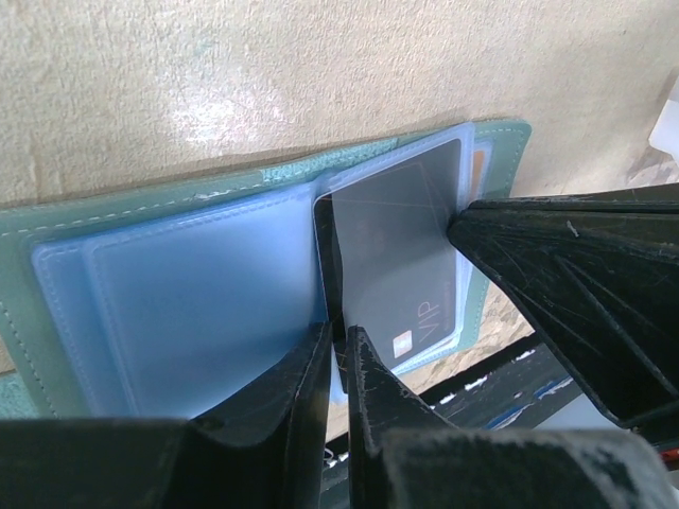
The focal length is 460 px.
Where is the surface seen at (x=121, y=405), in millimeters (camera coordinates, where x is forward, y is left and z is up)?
(123, 58, -40)

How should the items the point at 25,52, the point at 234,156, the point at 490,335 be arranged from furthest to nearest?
the point at 490,335 > the point at 234,156 > the point at 25,52

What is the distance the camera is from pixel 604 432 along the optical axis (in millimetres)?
33

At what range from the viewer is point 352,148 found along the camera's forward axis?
0.12m

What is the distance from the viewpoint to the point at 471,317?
0.21 metres

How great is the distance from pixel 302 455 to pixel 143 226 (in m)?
0.06

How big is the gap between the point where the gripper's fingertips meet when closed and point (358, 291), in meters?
0.01

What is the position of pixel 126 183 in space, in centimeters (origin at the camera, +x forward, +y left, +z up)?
(9.8, 4.5, 1.5)

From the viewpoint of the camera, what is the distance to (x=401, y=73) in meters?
0.12

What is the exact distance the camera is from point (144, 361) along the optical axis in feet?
0.40

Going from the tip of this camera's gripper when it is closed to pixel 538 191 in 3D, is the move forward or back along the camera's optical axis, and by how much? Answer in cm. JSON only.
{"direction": "forward", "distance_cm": 4.4}

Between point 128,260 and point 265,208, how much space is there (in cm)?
3.4

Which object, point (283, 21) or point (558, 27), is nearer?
point (283, 21)

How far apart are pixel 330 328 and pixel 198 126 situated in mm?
71

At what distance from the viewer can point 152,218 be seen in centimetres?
10.4

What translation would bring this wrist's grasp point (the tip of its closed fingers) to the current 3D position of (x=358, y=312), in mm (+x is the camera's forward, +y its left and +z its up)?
(7, -7, 6)

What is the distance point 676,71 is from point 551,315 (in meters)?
0.15

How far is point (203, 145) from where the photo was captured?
0.10 metres

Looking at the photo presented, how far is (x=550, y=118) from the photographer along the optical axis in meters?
0.17

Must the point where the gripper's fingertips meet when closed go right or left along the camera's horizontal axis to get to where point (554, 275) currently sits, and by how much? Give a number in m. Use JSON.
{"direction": "right", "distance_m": 0.066}

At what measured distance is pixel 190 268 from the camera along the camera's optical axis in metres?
0.12

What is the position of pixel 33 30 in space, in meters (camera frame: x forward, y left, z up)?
(0.077, 0.050, 0.037)

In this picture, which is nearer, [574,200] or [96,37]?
[96,37]

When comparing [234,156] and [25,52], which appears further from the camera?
[234,156]

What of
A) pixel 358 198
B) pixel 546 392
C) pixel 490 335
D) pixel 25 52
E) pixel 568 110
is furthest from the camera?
pixel 546 392

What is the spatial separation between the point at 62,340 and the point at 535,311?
13.2 cm

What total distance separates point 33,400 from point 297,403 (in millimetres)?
69
